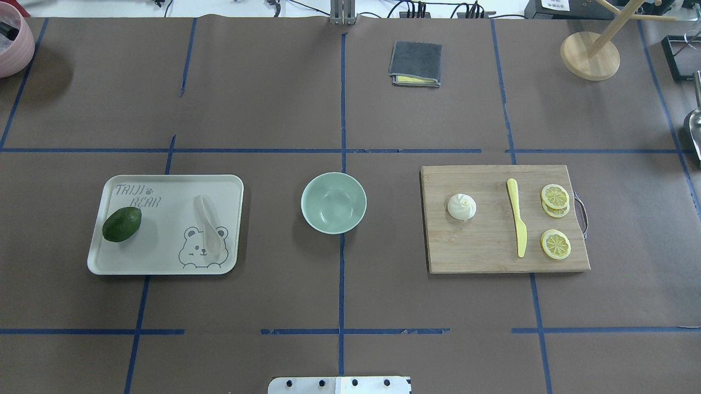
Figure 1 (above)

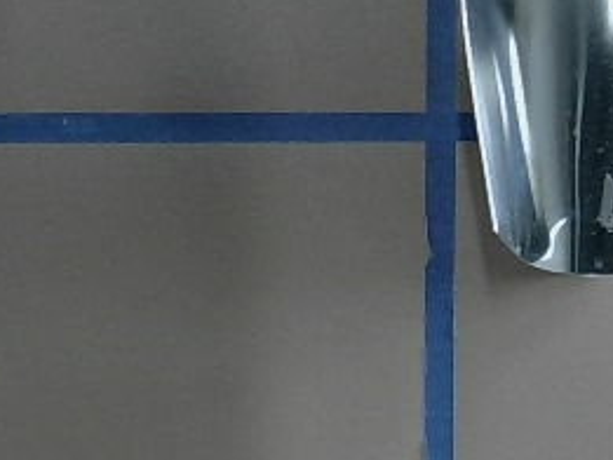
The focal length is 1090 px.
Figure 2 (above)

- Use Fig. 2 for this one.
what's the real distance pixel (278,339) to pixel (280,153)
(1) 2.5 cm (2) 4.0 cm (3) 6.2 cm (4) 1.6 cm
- 3
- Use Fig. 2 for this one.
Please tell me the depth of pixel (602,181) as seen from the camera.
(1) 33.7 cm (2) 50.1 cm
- 1
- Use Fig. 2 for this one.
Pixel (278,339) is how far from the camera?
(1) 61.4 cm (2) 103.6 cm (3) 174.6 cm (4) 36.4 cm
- 4
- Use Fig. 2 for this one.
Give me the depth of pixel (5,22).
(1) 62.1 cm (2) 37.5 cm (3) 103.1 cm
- 2
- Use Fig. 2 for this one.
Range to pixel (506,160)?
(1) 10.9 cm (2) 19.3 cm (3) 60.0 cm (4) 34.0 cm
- 4
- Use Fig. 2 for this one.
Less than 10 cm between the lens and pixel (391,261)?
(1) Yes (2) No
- 2
